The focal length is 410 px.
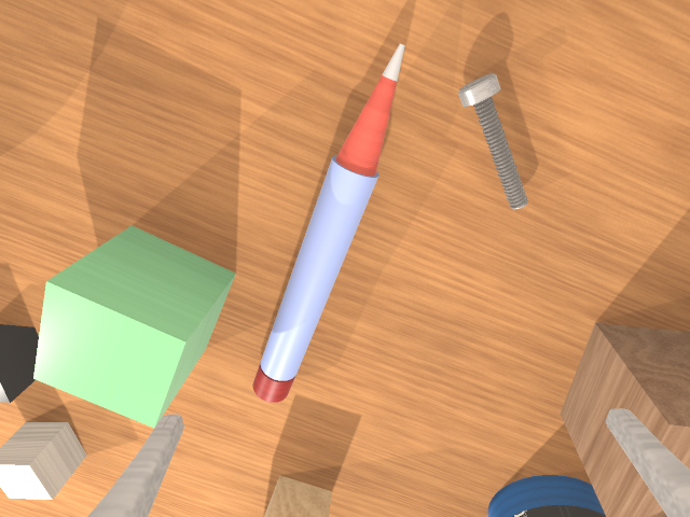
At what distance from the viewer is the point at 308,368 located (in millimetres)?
187

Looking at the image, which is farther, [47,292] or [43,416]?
[43,416]

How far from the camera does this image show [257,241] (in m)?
0.16

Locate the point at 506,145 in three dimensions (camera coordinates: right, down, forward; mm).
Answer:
(50, -35, 127)

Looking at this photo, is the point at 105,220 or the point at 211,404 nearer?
the point at 105,220

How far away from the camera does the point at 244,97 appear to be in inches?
5.38

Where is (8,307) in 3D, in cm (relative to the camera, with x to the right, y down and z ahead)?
(-15.6, 2.3, 19.1)

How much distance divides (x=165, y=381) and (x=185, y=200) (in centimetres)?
6.6

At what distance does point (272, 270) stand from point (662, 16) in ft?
0.48

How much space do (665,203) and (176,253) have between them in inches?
6.88

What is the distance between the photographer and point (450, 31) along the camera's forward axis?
12.2 centimetres

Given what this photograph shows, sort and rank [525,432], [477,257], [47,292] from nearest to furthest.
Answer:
[47,292]
[477,257]
[525,432]

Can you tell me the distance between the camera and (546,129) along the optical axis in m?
0.13

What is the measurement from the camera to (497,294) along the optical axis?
159 millimetres

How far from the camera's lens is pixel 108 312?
126mm

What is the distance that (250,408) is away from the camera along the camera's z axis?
202 mm

